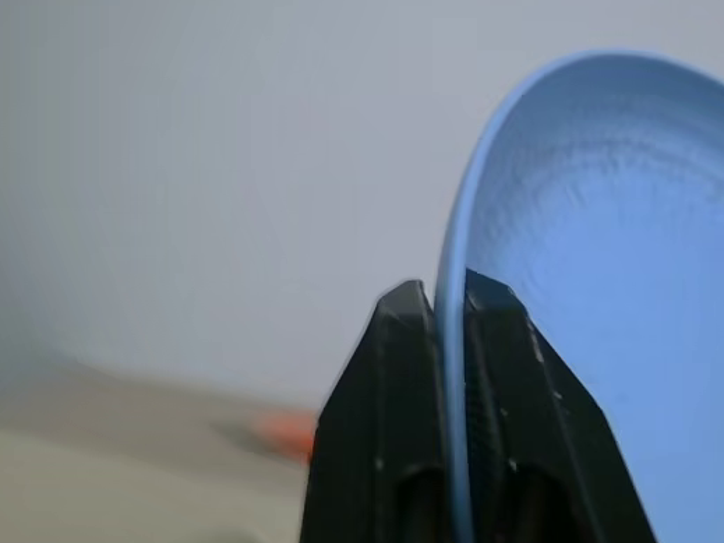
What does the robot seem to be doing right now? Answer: Holding or moving a blue dish
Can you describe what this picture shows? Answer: A black gripper pinches the rim of a blue plate or shallow bowl, with a blurry orange object on a pale surface and a plain grayish wall behind it.
At what distance from the camera does the blue plate at pixel (624, 320) appear? (in inches) Answer: 5 inches
